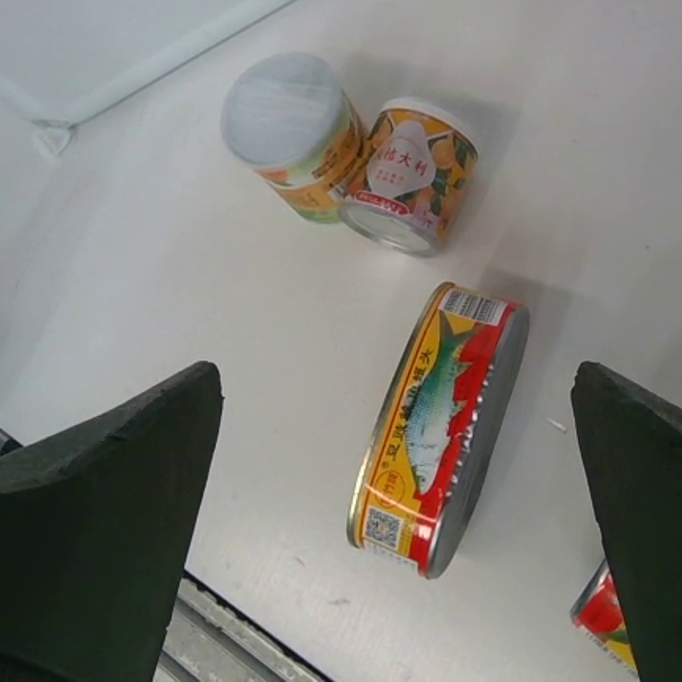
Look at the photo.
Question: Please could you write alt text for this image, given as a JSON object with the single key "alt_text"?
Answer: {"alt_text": "Wrist-camera view of two dark gripper fingers above a white surface with several colourful food cans, including one with a fish pictured on its label."}

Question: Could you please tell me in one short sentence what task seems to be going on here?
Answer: The gripper seems to be positioned to pick up an item from a white surface.

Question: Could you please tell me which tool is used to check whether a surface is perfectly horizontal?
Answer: A spirit level

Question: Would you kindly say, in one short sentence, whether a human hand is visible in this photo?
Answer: No, there is no human hand visible in the photo.

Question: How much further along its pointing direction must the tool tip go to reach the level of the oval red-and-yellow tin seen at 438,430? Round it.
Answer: ~2 in

